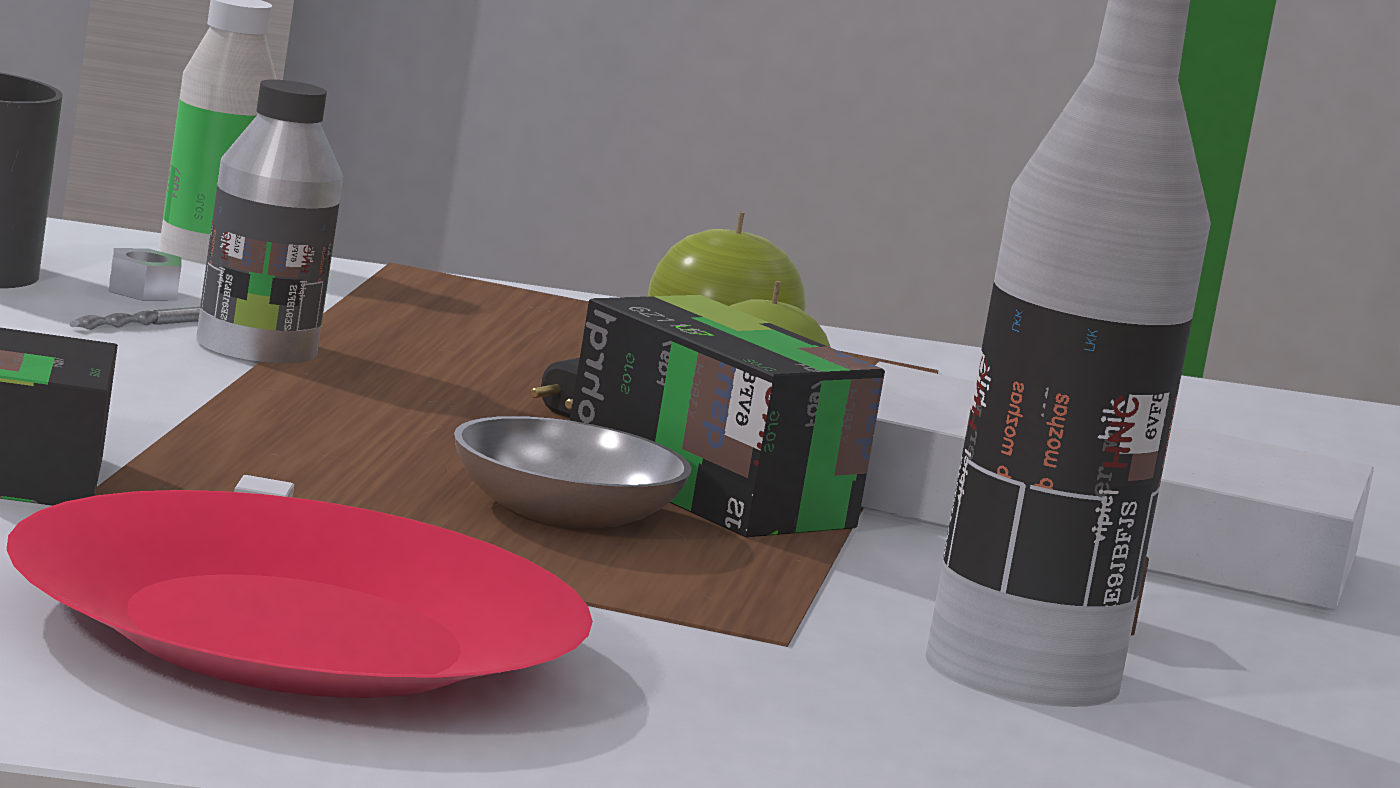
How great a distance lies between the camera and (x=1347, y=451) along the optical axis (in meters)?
2.143

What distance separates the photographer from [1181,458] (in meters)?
1.889

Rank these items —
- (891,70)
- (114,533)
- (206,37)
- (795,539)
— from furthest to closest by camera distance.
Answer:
(891,70), (206,37), (795,539), (114,533)

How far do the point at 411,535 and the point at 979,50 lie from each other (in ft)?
10.832

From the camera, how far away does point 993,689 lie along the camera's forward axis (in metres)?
1.647

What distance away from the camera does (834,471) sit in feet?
5.988

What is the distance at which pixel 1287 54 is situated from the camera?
15.653ft

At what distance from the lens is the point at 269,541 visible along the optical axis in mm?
1648

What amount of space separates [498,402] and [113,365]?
0.274 metres

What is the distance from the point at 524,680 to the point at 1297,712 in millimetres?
319

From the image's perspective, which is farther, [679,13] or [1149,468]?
[679,13]

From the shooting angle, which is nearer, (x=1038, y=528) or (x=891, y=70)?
(x=1038, y=528)

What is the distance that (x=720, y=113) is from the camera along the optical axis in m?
5.035

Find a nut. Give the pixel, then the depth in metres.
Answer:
(145, 274), 2.036 metres

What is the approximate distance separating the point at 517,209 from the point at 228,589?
11.671 ft

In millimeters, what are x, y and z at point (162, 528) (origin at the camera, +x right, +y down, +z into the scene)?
(-201, 50, 1632)

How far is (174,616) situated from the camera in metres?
1.564

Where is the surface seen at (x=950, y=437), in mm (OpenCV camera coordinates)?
(107, 19, 1864)

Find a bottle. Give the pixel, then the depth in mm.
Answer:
(213, 118), 2117 mm
